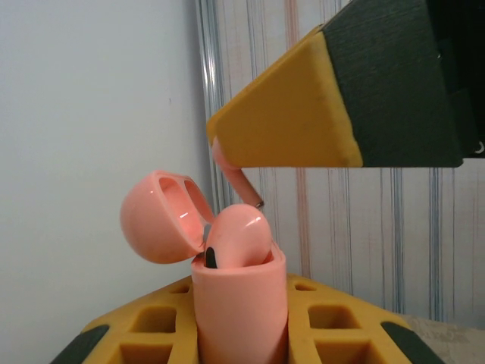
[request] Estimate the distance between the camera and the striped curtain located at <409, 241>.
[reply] 66.7 centimeters
